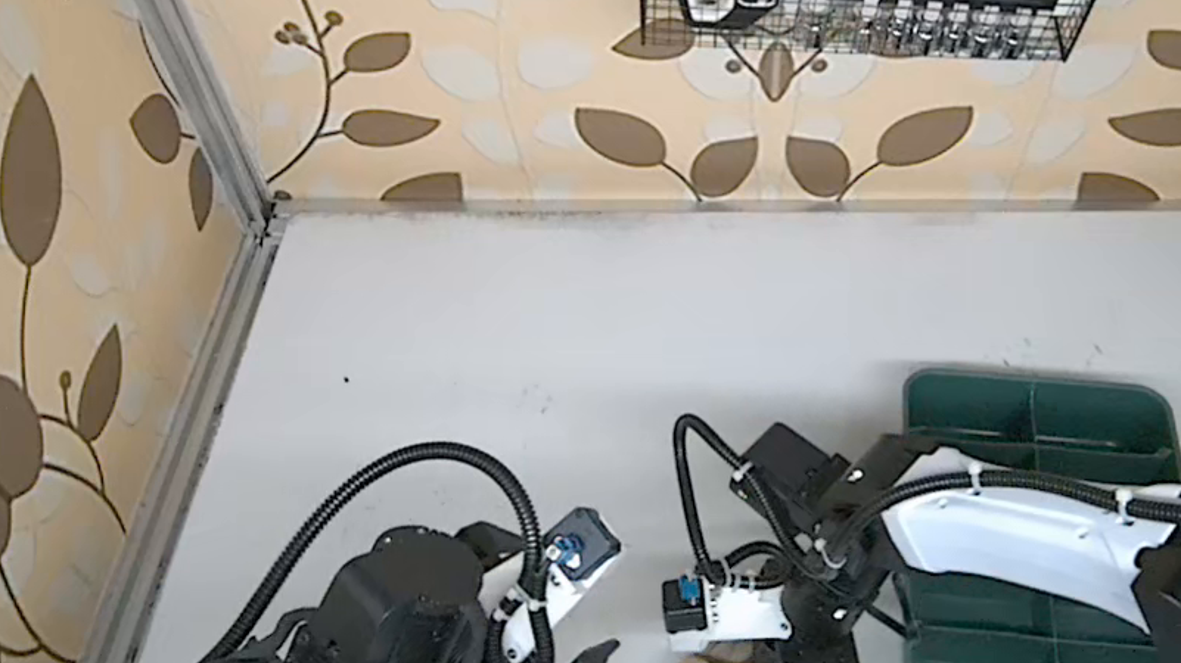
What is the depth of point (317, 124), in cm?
117.9
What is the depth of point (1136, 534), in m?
0.54
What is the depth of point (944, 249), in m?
1.21
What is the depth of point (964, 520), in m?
0.62
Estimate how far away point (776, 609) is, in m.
0.79
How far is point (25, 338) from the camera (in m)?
0.87
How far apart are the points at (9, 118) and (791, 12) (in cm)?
62.1
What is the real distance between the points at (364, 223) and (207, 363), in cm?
22.3
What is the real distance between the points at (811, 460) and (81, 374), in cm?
64.5
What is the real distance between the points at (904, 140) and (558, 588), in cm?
75.5
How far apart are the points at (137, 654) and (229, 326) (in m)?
0.39
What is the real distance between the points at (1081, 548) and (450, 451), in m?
0.34
